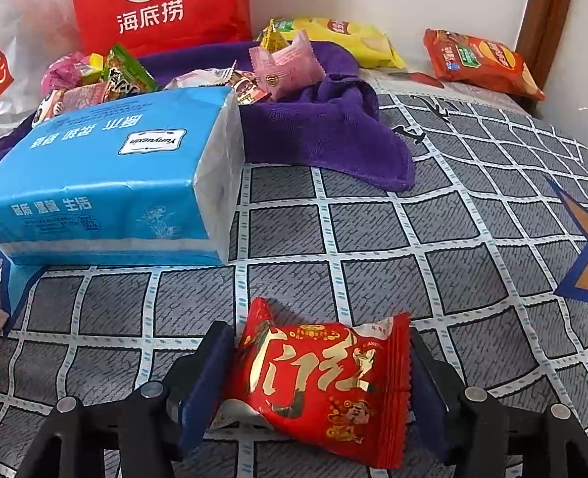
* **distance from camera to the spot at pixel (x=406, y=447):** 84 millimeters
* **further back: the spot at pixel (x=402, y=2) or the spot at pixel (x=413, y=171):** the spot at pixel (x=402, y=2)
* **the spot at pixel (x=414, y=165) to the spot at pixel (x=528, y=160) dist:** 127 millimeters
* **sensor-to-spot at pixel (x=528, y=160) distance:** 208 millimeters
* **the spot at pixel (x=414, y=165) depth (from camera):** 189 millimeters
